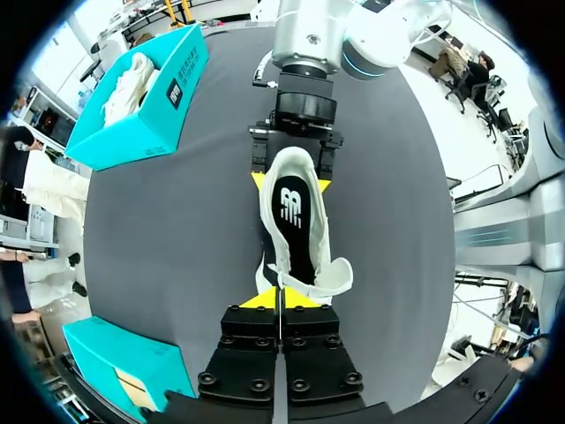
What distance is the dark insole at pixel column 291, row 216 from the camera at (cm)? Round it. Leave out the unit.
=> 27
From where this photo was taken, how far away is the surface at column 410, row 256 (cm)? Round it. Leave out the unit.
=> 31
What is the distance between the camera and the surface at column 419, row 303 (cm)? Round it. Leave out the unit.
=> 29
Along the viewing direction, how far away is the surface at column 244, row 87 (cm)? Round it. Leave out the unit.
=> 35
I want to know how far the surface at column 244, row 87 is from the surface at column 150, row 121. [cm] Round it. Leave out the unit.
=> 23
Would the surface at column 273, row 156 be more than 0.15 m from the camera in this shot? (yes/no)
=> Yes
